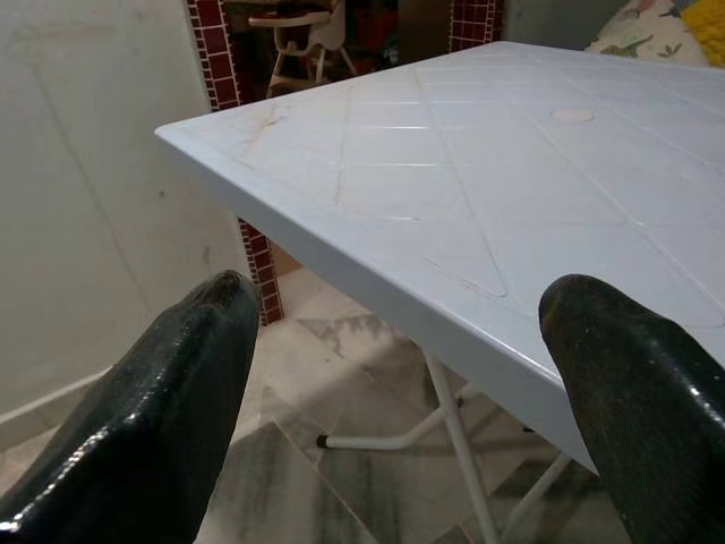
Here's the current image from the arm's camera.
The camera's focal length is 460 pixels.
**depth from camera for the point at (x=670, y=66)
(in centimeters) A rough figure will do. Reply in plain English.**
76 centimetres or so.

**The point at (x=505, y=257) and the point at (x=121, y=137): how much farther off is the second one? (in centimeters) A rough figure will do. Reply in plain English.**
The point at (x=121, y=137) is 65 centimetres farther back.

**Camera-to-point at (x=344, y=382) range? (in centimeters) A rough figure will do. Reply in plain English.**
The point at (x=344, y=382) sits about 112 centimetres away.

**Say the depth of the point at (x=435, y=470). (in centimeters) A rough figure will do. Reply in plain English.**
That's 92 centimetres.

